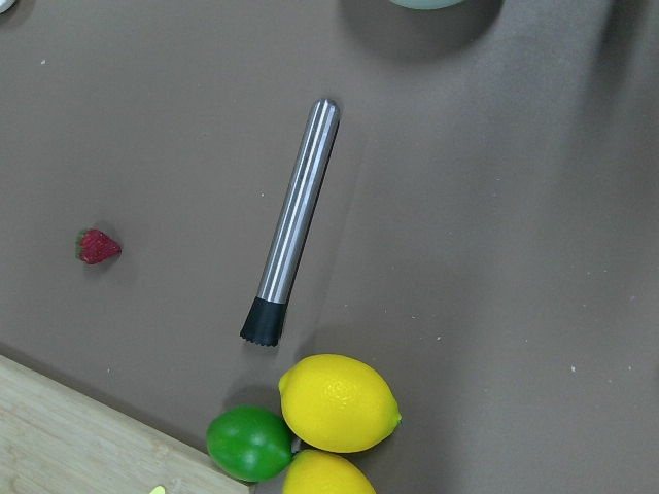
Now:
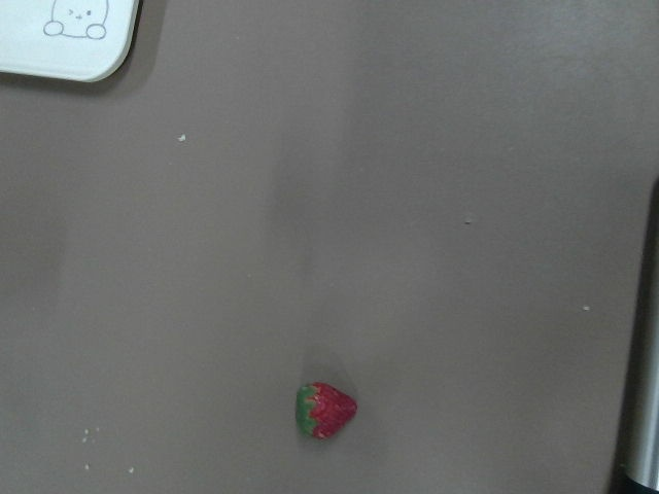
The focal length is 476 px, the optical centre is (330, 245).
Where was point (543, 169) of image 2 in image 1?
[252, 104]
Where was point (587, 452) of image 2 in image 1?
[247, 286]
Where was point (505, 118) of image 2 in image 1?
[236, 69]
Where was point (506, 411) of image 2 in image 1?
[207, 258]
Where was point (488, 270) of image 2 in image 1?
[211, 166]
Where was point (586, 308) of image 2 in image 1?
[261, 194]
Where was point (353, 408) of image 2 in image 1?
[115, 248]
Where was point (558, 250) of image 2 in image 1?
[252, 157]
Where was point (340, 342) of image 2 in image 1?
[118, 207]
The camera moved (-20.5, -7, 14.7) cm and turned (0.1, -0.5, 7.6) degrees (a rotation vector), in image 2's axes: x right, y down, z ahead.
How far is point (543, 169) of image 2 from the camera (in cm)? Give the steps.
Same point in image 1: (252, 104)
Lens distortion: small
Without the rotation = (252, 104) rotated by (-0.1, 0.5, -7.6) degrees = (238, 116)
Shift in x = 238 - 543 = -305 px
Pixels from centre = 238 - 330 = -92 px
Depth = (focal length * move right - pixels from centre * move ahead) / shift = (476 * (-20.5) - (-92) * 14.7) / (-305) = (-9758 - (-1352.4)) / (-305) = -8405.6 / (-305) = 27.6 cm
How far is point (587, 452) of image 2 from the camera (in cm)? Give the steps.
Same point in image 1: (247, 286)
Lens distortion: small
Without the rotation = (247, 286) rotated by (-0.1, 0.5, -7.6) degrees = (257, 297)
Shift in x = 257 - 587 = -330 px
Pixels from centre = 257 - 330 = -73 px
Depth = (focal length * move right - pixels from centre * move ahead) / shift = (476 * (-20.5) - (-73) * 14.7) / (-330) = (-9758 - (-1073.1)) / (-330) = -8684.9 / (-330) = 26.3 cm
